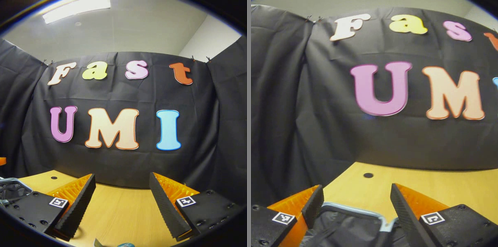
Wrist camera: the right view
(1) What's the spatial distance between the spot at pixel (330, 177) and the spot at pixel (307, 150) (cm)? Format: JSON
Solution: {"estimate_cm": 26.9}
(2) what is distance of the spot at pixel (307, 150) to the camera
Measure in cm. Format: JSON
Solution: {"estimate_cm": 74.4}
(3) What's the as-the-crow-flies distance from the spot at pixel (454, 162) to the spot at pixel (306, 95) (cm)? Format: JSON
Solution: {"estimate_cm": 98.8}
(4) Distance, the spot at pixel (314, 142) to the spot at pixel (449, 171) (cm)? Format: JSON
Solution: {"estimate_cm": 83.3}
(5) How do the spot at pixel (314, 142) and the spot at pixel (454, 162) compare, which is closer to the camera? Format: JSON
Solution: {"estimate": "spot at pixel (454, 162)"}
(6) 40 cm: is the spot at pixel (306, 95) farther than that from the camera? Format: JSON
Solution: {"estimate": true}
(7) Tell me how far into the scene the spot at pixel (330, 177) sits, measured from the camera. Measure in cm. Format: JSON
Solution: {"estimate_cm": 80.2}
